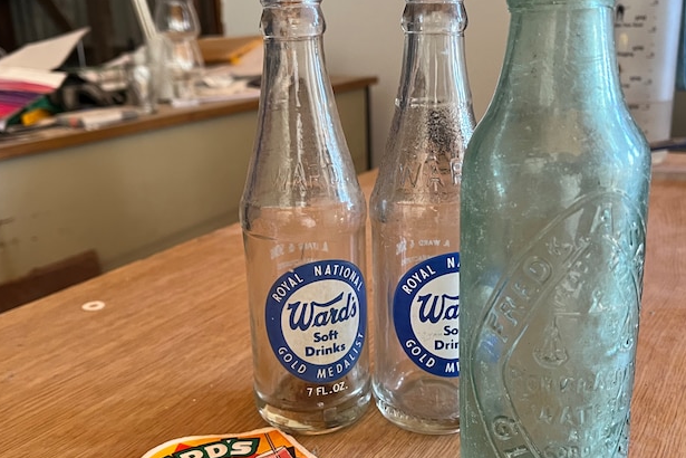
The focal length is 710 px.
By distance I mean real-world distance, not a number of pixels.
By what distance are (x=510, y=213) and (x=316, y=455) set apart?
19 centimetres

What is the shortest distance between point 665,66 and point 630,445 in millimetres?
748

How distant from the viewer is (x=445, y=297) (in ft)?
1.21

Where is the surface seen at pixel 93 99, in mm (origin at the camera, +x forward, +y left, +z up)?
(1490, 526, 272)

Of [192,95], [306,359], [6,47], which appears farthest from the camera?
[6,47]

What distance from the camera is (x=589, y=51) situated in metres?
0.27

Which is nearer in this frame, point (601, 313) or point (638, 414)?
point (601, 313)

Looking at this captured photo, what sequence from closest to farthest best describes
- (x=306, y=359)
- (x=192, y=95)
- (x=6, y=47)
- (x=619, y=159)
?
1. (x=619, y=159)
2. (x=306, y=359)
3. (x=192, y=95)
4. (x=6, y=47)

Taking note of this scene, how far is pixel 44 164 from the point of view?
48.4 inches

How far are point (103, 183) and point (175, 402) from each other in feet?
3.20

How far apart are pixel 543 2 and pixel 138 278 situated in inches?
20.0

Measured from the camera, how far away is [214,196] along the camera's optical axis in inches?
62.3

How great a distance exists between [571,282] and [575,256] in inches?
0.4

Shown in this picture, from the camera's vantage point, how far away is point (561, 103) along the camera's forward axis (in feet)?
0.90

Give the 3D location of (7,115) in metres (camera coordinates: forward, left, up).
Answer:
(1.19, 0.56, 0.19)

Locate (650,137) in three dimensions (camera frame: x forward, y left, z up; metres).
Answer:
(1.02, -0.45, 0.13)

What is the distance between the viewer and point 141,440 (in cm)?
41

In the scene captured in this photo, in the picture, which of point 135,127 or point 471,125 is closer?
point 471,125

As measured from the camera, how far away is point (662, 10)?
0.96 meters

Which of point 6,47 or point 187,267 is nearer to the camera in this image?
point 187,267

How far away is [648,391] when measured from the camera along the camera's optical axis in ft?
1.48

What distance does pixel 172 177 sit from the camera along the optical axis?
4.88ft

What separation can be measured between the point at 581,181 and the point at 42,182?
1148 mm
